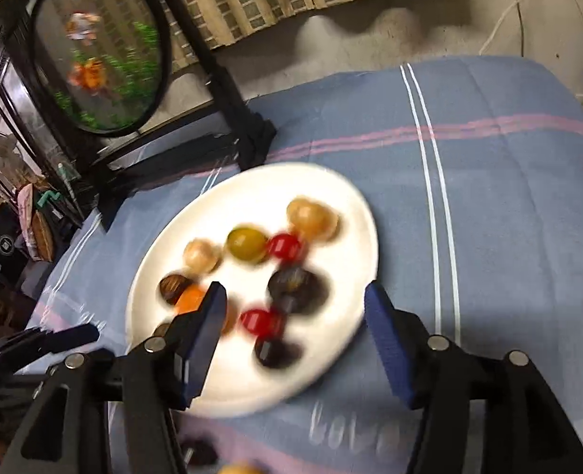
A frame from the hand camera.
Seen from the camera, the spot at pixel (331, 413) lies at a depth of 16.9 centimetres.
Of the spot at pixel (521, 169) and the spot at pixel (469, 123), nearest the camera position is the spot at pixel (521, 169).
Of the spot at pixel (271, 88) and the spot at pixel (510, 139), the one farther from the camera is the spot at pixel (271, 88).
In the real scene, the spot at pixel (271, 88) and the spot at pixel (467, 142) are separated by 90.9 centimetres, point to point.
The distance from the camera to the spot at pixel (483, 280) is 17.0 centimetres.
The distance from the camera to the spot at pixel (467, 142) is 24.0 centimetres.
